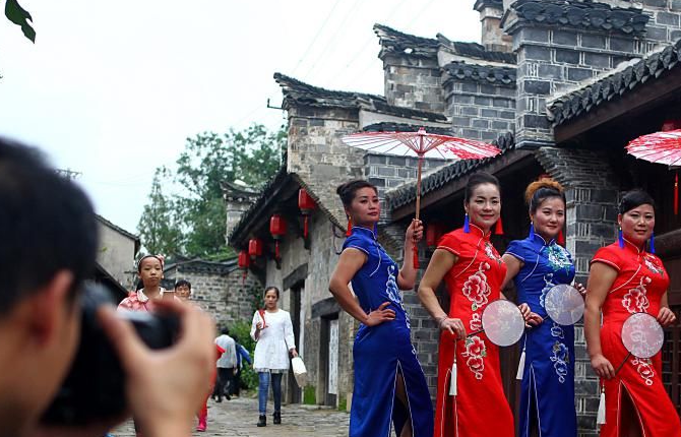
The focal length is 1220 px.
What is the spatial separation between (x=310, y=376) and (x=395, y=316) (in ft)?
52.6

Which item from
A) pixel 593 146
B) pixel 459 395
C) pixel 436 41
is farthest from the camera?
pixel 436 41

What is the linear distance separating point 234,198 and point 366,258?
25.3 m

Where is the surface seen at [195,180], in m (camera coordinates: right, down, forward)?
(-5.46, -1.44, 46.84)

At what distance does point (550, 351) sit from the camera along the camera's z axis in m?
6.75

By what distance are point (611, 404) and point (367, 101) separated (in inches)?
604

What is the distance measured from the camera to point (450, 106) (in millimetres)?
17902

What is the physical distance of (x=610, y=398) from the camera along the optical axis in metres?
6.15

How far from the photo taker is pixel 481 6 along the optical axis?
20377mm

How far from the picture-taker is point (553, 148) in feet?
35.0

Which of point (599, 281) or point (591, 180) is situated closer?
point (599, 281)

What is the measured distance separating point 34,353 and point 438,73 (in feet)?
66.1

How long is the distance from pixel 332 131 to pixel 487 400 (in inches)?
633

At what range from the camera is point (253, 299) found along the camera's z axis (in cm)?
3436

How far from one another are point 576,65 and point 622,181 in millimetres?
1469

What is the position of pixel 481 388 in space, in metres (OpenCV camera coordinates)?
(0.70, 0.84, 6.03)

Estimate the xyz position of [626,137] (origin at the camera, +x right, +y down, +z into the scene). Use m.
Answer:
(2.43, -0.69, 10.27)

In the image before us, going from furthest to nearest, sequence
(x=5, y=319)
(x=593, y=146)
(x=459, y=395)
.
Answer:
(x=593, y=146) > (x=459, y=395) > (x=5, y=319)

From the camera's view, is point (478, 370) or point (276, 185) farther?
point (276, 185)

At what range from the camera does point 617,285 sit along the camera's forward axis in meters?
6.26

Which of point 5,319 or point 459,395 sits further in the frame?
point 459,395

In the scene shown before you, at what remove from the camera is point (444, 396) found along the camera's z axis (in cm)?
605

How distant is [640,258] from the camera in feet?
20.7
